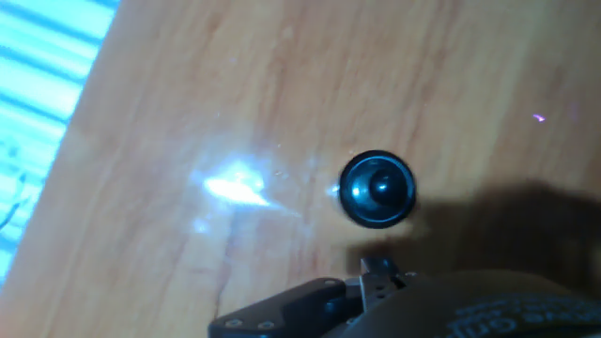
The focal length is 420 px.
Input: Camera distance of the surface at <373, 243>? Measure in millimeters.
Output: ~452mm.
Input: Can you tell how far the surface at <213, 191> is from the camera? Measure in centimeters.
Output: ~45.4cm.
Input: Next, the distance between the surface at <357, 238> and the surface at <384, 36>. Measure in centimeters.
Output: ~22.4cm.
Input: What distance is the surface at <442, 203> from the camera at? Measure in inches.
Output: ~17.9in.
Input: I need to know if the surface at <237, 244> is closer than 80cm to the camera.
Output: Yes.
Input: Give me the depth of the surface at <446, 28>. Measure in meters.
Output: ~0.468m.
